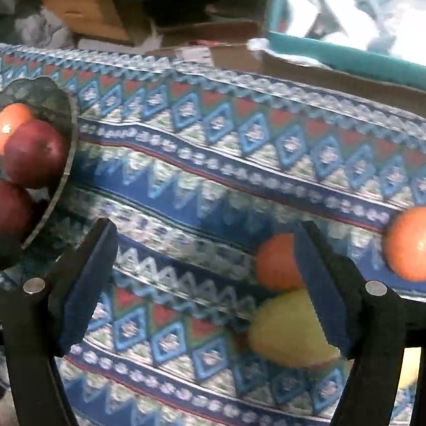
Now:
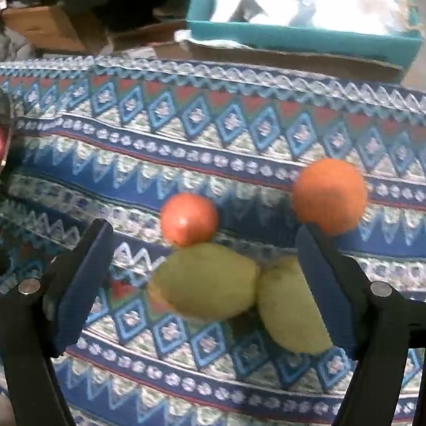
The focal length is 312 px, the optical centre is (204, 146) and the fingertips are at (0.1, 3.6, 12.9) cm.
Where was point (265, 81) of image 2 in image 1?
[362, 115]
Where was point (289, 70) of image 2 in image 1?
[379, 104]
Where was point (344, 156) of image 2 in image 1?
out of view
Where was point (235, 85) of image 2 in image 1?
[333, 116]
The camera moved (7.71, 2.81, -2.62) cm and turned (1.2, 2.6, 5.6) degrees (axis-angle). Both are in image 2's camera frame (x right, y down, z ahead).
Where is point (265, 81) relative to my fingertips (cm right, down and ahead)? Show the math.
Match in image 1: (362, 115)
Lens distortion: too large to triangulate
Depth by eye ≈ 30.9 cm
Right of the camera ≈ 6.2 cm
Down from the camera ≈ -6.6 cm
From the fingertips = (right, down, depth) − fingertips = (6.2, -6.6, 30.9) − (0.1, 3.6, 12.9) = (6.1, -10.2, 18.0) cm
Between the fingers? no
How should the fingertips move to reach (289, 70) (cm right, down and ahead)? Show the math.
Match in image 1: (379, 104)
Lens distortion: too large to triangulate
Depth by eye ≈ 32.1 cm
Right of the camera ≈ 9.2 cm
Down from the camera ≈ -8.2 cm
From the fingertips = (right, down, depth) − fingertips = (9.2, -8.2, 32.1) − (0.1, 3.6, 12.9) = (9.1, -11.8, 19.2) cm
Between the fingers? no
